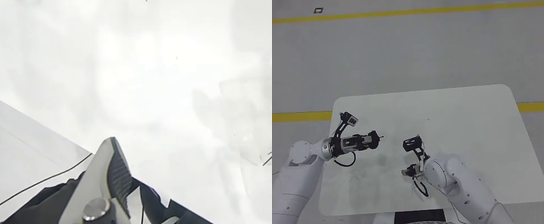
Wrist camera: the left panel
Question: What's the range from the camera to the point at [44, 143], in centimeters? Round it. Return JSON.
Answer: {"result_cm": 179}

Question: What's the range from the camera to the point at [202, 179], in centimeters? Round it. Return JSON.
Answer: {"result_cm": 23}

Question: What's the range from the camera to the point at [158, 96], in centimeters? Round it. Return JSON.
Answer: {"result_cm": 23}

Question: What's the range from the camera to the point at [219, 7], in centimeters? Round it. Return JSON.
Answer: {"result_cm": 17}

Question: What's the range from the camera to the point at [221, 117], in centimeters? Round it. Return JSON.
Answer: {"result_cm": 20}

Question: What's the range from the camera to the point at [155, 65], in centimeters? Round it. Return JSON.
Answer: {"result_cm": 22}

